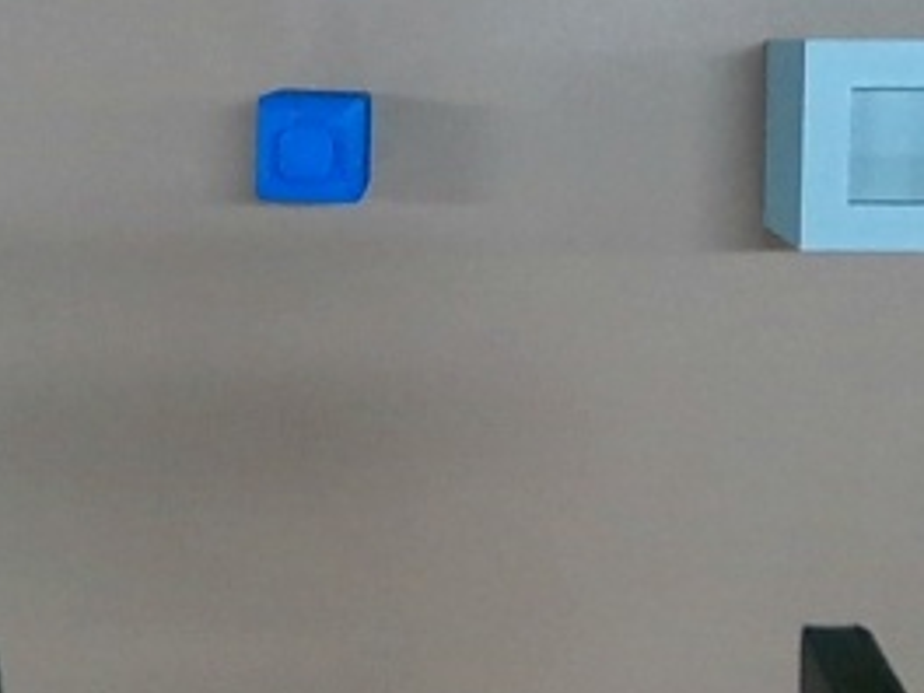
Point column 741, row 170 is 0cm above the tabletop.
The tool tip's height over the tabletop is 50cm.
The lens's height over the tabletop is 65cm.
